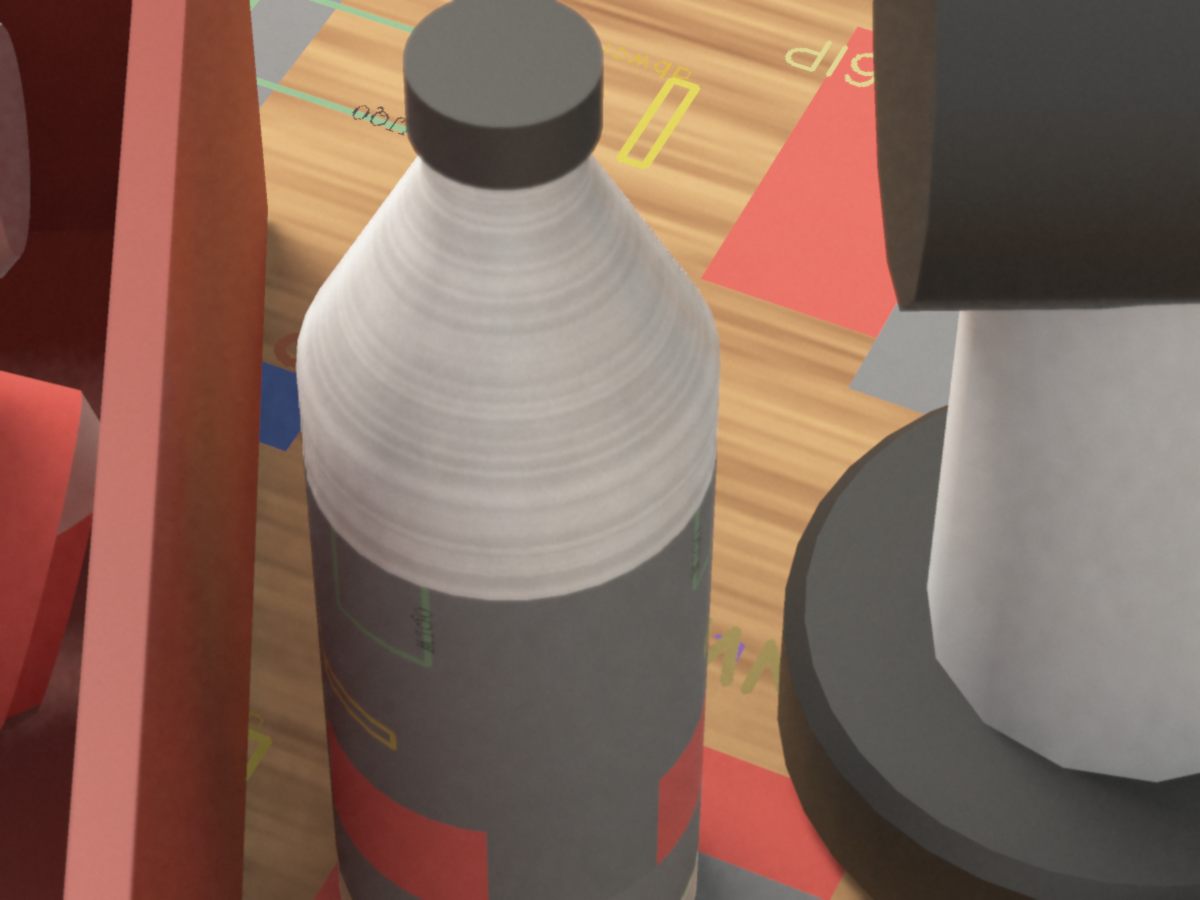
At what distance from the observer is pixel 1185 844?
0.663m

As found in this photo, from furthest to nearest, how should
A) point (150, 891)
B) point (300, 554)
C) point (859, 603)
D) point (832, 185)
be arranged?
point (832, 185)
point (300, 554)
point (859, 603)
point (150, 891)

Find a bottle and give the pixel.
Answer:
[511,495]

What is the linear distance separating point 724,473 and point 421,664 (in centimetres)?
18.1

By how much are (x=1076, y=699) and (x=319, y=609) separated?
5.56 inches

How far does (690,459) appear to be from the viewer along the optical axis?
0.581 metres

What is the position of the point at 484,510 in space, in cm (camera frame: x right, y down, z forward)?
(-1.8, 0.9, 56.5)

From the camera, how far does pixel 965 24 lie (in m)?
0.529

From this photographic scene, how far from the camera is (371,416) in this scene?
567mm

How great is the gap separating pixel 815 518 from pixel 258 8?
226 millimetres

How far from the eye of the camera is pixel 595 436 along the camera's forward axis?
56.4cm

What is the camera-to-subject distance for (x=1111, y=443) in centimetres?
60.7

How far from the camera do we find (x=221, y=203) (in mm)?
678

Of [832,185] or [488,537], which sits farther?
[832,185]

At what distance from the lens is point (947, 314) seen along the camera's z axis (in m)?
0.800

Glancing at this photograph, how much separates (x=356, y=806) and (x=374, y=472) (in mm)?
100

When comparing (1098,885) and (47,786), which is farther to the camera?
(47,786)

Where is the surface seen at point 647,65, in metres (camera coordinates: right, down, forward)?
(0.011, -0.091, 0.852)
